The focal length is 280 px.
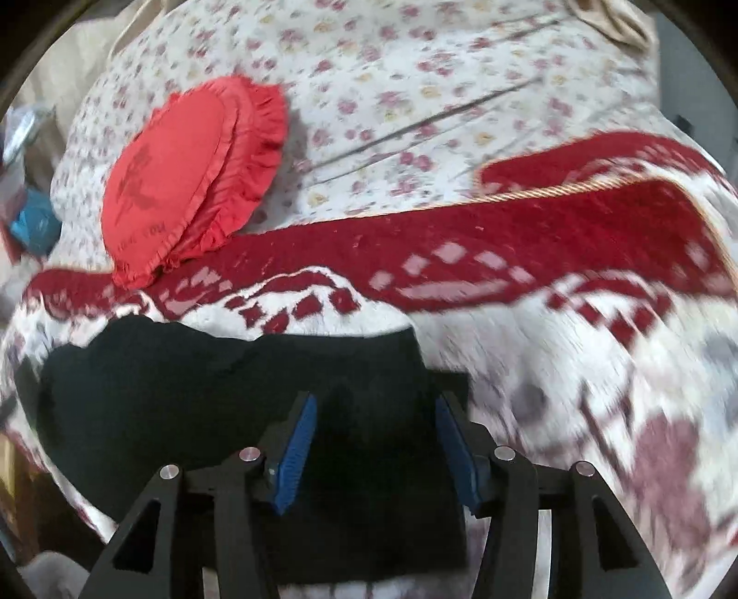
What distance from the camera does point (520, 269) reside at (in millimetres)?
194

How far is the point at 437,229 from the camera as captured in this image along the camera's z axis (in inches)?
9.45

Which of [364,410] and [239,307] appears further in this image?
[239,307]

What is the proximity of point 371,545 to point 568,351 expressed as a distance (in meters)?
0.156

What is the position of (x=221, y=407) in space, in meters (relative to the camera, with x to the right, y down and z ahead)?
(-0.088, 0.048, 0.147)

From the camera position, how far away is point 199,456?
0.125 meters

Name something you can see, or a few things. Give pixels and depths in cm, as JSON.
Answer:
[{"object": "pants", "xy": [193, 392], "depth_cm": 15.3}, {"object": "floral sheet", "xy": [415, 92], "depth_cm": 30.2}]

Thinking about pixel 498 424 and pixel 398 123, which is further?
pixel 398 123

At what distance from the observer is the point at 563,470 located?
0.067 meters

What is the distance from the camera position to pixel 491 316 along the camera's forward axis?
0.172 metres

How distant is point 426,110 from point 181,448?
1.503ft

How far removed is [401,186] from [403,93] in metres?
0.150

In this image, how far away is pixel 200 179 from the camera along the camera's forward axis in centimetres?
28.1

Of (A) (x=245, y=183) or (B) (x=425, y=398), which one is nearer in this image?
(B) (x=425, y=398)

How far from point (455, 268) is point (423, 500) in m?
0.158

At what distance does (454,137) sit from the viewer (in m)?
0.325

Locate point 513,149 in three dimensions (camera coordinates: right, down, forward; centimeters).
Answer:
(20.7, -25.7, 31.8)

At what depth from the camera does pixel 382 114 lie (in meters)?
0.321
